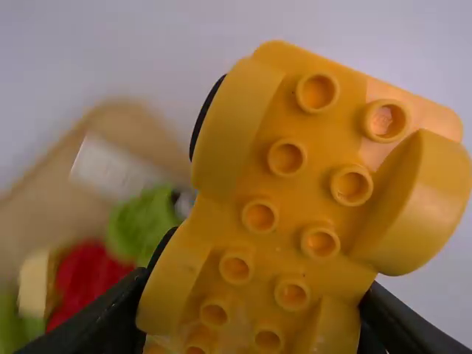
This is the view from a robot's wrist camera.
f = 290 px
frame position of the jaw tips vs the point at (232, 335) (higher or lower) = higher
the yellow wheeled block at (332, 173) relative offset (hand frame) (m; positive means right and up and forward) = +0.020, +0.044, -0.009
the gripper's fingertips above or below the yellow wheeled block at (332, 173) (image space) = below
